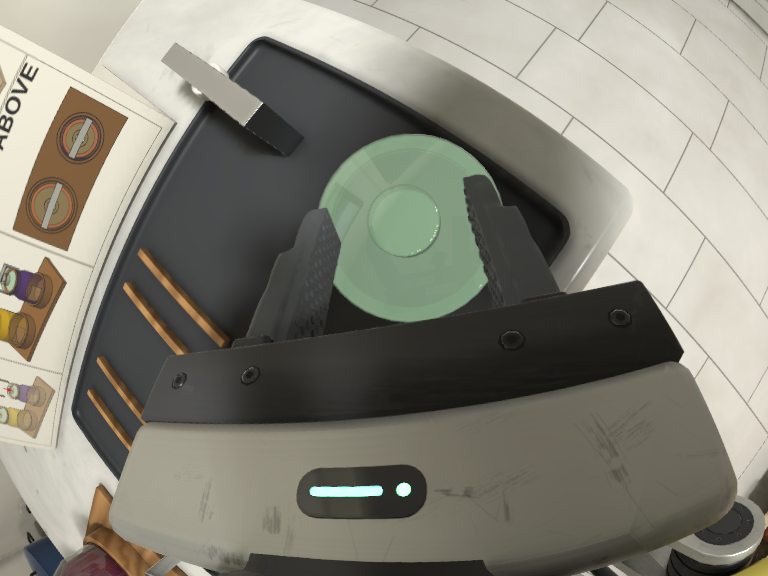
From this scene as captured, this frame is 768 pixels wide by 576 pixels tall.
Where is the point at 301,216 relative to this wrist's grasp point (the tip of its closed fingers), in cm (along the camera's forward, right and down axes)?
(6.1, -5.5, -1.1)

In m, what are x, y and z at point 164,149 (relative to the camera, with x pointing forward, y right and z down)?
(0.237, -0.174, -0.110)

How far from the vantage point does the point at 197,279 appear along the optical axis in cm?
22.7

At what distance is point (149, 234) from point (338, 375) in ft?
0.82

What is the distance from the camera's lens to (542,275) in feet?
0.28

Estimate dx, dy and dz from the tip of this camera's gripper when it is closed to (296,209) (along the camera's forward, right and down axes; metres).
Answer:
(0.061, -0.059, -0.015)

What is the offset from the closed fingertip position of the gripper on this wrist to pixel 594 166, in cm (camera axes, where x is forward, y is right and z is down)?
(3.1, 11.8, -3.9)

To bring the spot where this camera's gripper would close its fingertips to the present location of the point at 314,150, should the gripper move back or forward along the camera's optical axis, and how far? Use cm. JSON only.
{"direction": "forward", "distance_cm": 5.8}

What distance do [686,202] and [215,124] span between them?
1.29 meters

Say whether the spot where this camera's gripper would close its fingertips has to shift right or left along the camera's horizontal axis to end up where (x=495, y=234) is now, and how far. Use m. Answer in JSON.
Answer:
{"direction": "right", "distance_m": 0.027}

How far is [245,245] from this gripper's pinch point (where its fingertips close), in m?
0.12

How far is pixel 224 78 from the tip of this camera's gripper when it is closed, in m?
0.13

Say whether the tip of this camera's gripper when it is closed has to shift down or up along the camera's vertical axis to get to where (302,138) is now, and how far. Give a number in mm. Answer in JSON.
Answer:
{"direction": "up", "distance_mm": 60}

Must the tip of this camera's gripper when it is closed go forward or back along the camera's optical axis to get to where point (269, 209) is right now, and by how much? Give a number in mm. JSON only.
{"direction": "forward", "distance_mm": 65}

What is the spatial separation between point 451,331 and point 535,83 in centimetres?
120.5

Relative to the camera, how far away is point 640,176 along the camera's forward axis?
2.959 feet

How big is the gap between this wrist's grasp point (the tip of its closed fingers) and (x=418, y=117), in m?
0.07

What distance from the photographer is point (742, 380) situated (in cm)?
82.2

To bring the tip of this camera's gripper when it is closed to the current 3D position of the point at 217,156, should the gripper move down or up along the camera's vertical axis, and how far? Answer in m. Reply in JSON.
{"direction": "up", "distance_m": 0.059}

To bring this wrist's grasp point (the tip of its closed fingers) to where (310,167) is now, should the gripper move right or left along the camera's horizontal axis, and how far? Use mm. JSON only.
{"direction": "left", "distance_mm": 51}
